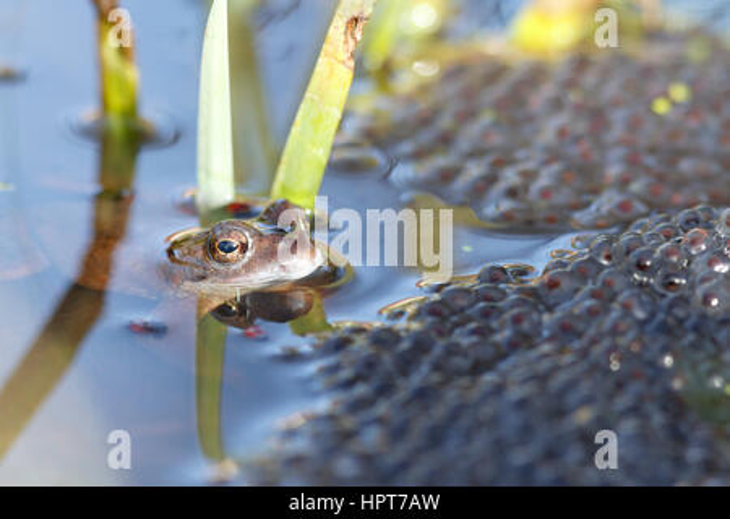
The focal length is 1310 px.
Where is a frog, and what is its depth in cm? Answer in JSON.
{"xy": [195, 258], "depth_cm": 22.4}
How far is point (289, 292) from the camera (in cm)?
22.1
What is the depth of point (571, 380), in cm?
19.7
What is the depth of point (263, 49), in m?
0.290
